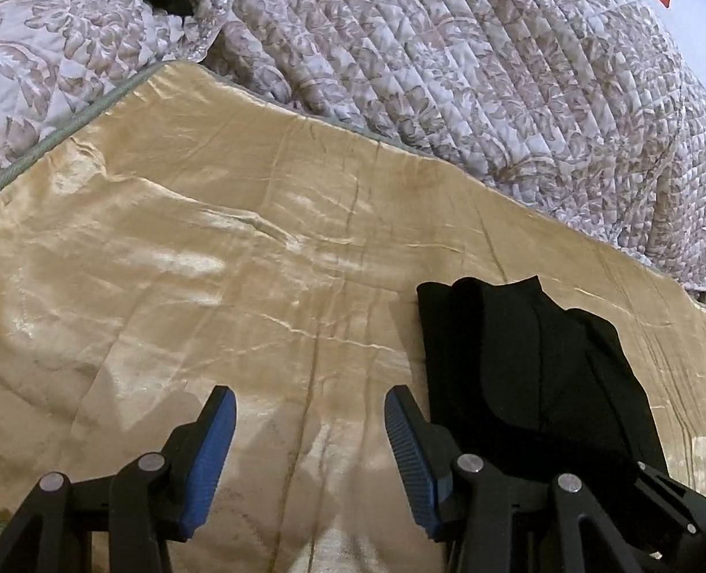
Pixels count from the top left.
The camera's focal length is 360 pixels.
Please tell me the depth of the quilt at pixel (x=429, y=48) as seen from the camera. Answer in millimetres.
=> 377
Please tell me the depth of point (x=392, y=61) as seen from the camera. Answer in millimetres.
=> 380
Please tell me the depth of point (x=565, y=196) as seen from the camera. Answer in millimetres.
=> 485
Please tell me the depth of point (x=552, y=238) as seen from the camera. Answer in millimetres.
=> 395
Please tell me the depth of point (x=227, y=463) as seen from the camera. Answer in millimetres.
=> 117
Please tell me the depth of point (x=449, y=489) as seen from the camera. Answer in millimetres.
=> 70
